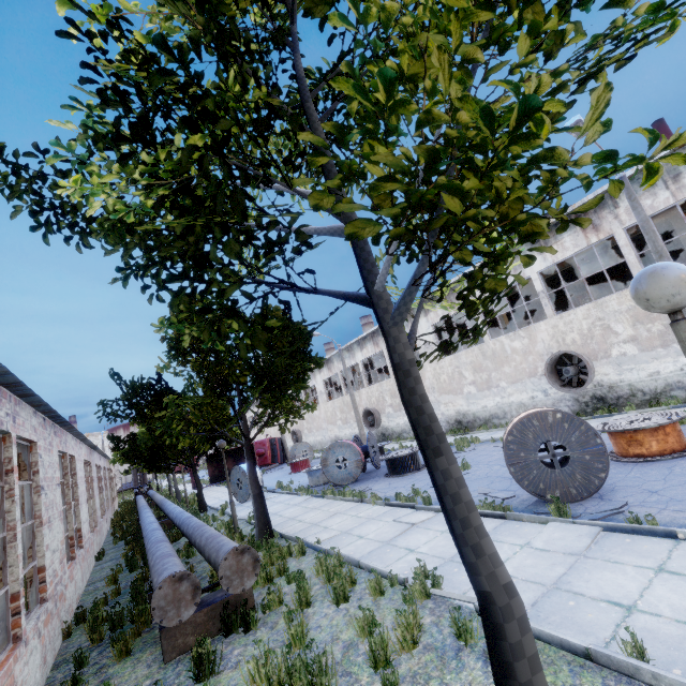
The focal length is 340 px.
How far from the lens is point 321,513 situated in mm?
12445

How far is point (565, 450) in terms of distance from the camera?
818 cm

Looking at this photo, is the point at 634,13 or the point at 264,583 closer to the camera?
the point at 634,13

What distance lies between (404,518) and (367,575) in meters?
2.89

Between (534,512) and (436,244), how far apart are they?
7303 millimetres

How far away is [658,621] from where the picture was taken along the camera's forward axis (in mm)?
3881

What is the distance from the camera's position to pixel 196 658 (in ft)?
16.3

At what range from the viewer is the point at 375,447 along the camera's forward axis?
19359 millimetres

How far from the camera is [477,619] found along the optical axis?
4715 mm

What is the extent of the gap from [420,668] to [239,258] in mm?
5240

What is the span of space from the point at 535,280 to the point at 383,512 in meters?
15.3

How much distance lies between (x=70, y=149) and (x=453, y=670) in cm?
727

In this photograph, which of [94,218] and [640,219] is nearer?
[94,218]

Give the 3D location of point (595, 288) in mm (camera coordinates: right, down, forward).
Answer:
(21894, -4695, 29750)

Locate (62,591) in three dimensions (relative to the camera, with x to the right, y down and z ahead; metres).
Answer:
(-6.68, 5.91, 8.17)

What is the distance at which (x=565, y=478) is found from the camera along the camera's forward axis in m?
7.73

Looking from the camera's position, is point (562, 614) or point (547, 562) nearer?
point (562, 614)

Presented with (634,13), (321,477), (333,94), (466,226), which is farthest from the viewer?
(321,477)

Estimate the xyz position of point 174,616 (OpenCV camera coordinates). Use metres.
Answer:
(-2.69, 4.37, 5.47)

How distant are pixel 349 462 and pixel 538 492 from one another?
398 inches

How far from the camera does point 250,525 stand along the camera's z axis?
44.8 feet

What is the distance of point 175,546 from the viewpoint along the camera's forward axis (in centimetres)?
1361

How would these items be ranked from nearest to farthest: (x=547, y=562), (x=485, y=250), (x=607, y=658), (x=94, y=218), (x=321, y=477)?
(x=485, y=250), (x=607, y=658), (x=94, y=218), (x=547, y=562), (x=321, y=477)
